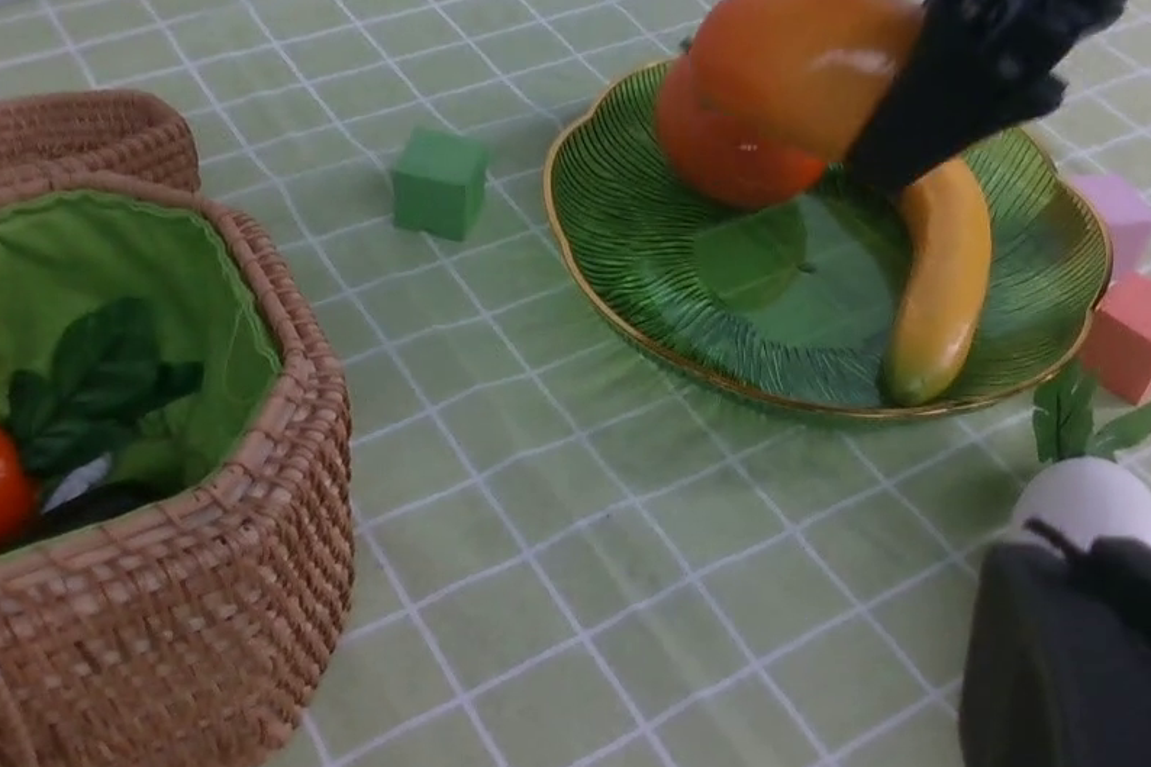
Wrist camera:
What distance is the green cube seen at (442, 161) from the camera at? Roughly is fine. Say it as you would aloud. six hundred sixteen millimetres
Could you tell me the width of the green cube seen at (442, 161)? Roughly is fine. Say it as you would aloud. forty-five millimetres
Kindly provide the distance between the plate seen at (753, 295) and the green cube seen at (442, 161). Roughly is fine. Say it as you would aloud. one hundred fifty-nine millimetres
